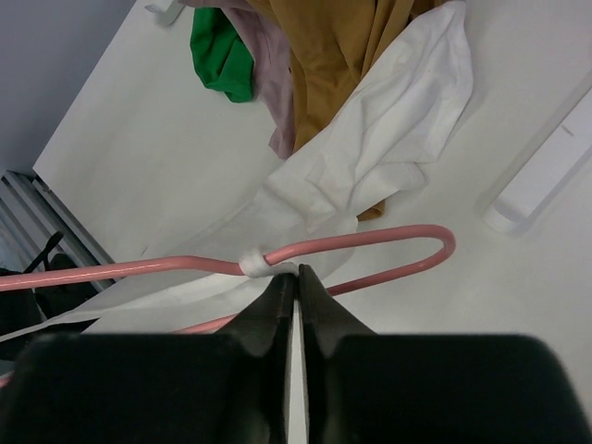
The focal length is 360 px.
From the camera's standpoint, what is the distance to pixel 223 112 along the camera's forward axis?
45.1 cm

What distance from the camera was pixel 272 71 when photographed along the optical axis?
408 millimetres

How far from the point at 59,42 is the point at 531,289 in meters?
0.693

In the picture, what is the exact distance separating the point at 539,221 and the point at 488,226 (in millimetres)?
40

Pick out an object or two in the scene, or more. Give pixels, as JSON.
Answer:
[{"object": "pink wire", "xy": [388, 237]}]

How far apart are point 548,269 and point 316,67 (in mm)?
277

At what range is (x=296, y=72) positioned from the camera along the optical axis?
14.87 inches

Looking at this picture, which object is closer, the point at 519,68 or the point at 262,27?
the point at 519,68

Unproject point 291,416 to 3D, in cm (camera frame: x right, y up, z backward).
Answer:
(-0.8, -19.0, -36.0)

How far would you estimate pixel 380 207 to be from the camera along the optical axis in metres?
0.352

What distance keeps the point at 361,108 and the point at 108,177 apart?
37.9 centimetres

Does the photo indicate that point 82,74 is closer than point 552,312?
No

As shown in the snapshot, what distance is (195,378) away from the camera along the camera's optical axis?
0.105 ft

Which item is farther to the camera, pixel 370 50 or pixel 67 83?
pixel 67 83

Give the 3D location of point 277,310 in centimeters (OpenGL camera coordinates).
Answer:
(-0.6, -2.2, -9.7)

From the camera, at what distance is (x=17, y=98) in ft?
1.790

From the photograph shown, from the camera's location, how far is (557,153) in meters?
0.295

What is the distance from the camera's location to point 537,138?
31.8 centimetres
